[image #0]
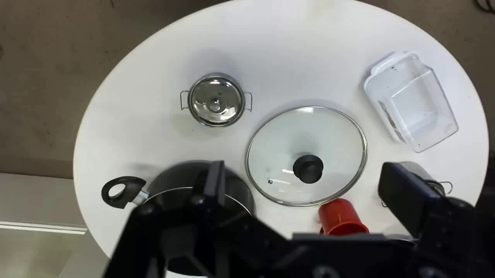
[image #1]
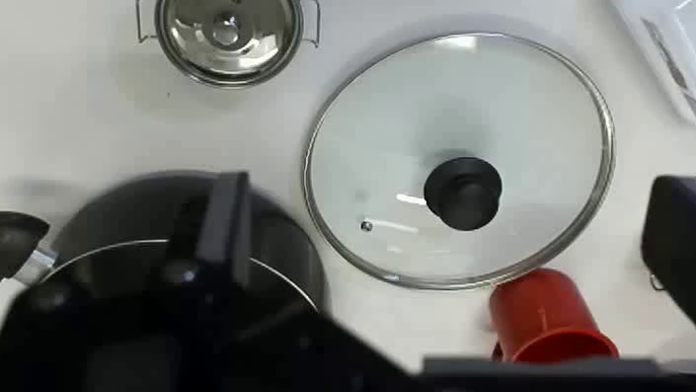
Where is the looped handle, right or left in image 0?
left
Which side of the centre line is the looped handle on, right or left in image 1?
left
